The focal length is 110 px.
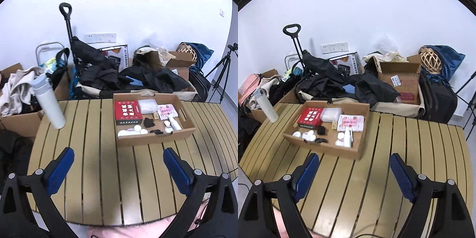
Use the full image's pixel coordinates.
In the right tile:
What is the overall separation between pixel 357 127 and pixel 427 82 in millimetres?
490

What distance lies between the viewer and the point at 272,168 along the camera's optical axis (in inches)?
13.23

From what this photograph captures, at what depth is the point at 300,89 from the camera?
26.13 inches

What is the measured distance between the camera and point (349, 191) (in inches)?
11.31

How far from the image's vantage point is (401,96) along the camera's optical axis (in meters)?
0.576

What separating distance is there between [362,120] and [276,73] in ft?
4.301

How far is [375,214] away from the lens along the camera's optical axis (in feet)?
0.756

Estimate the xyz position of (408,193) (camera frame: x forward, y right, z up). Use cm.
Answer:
(6.4, 4.0, -5.6)

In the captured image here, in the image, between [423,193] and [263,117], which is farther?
[263,117]

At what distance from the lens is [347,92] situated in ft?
2.349

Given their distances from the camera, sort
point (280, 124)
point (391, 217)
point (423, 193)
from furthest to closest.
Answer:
point (280, 124) > point (391, 217) > point (423, 193)

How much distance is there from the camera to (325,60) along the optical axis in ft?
2.457

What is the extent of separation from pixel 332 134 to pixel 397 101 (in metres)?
0.338

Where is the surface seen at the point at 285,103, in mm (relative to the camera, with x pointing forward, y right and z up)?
(647, -481, 109)

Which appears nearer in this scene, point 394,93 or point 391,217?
point 391,217

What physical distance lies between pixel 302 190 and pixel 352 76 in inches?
29.68

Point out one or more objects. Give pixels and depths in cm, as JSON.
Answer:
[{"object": "tall white flask", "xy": [266, 106], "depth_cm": 45.8}, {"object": "red box", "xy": [310, 116], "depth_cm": 47.7}, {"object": "pink pack", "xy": [351, 122], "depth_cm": 44.8}, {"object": "shallow cardboard tray", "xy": [327, 149], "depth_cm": 34.6}, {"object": "white spray bottle", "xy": [347, 138], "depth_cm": 39.4}]

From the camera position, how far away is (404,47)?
0.662 metres
